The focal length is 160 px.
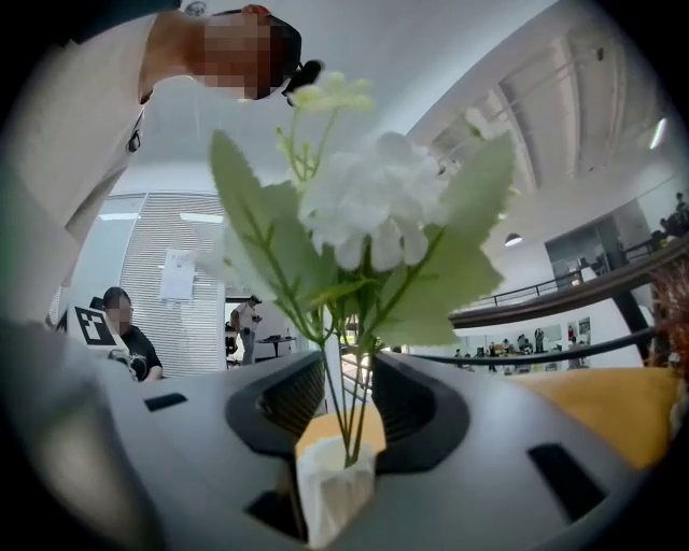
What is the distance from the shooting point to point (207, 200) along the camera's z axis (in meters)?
1.36

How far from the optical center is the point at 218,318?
44.02 inches

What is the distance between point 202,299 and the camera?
1.11 meters

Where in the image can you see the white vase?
(333, 486)

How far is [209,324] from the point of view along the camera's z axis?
3.559ft
